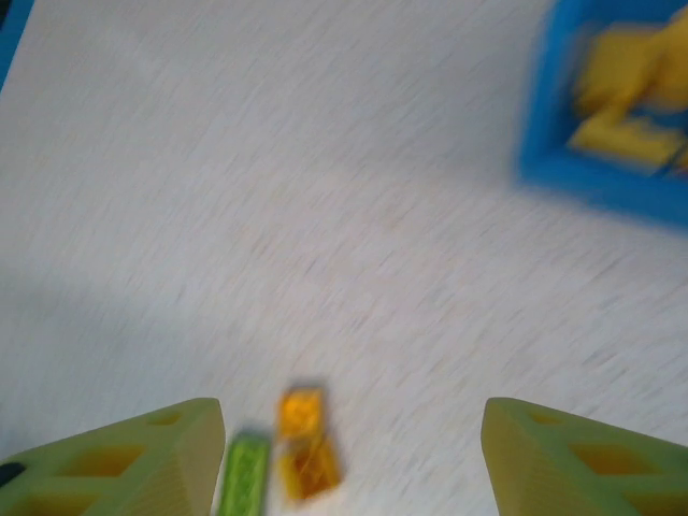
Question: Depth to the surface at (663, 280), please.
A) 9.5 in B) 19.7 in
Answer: A) 9.5 in

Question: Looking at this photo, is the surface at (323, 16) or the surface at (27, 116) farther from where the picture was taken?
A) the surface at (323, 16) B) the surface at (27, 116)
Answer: B) the surface at (27, 116)

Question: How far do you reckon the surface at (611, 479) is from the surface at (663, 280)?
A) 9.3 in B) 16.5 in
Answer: A) 9.3 in

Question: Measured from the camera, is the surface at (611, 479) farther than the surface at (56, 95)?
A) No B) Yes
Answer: A) No

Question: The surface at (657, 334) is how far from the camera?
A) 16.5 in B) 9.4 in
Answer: B) 9.4 in

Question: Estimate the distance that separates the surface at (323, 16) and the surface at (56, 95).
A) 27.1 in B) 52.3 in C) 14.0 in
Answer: C) 14.0 in

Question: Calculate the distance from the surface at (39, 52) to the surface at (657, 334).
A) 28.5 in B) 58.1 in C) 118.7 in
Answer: A) 28.5 in

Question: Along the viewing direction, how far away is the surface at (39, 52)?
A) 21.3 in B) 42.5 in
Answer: A) 21.3 in

